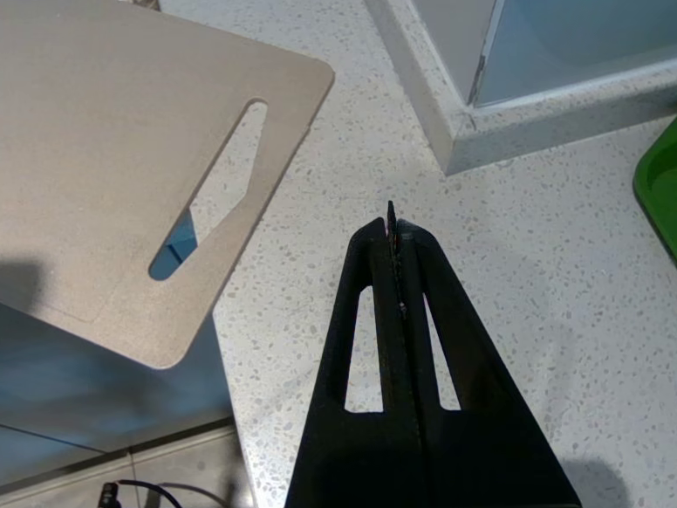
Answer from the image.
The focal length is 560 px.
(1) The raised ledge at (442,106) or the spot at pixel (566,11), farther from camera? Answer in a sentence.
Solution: The raised ledge at (442,106) is deeper.
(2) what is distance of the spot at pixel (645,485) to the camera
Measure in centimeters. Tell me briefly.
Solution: Around 29.7 centimeters.
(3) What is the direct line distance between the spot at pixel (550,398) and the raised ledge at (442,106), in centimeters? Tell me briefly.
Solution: Somewhere around 18.8 centimeters.
